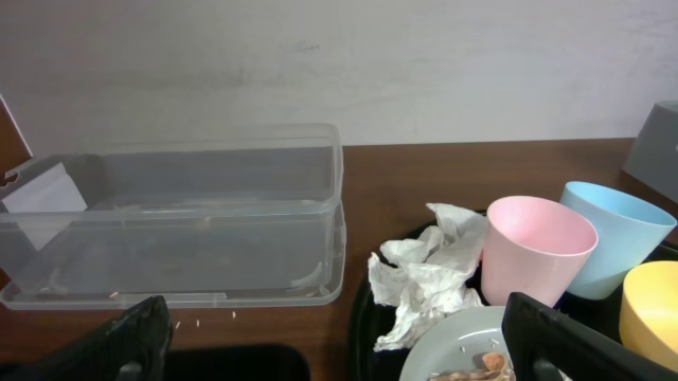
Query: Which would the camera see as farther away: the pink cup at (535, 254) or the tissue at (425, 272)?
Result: That would be the tissue.
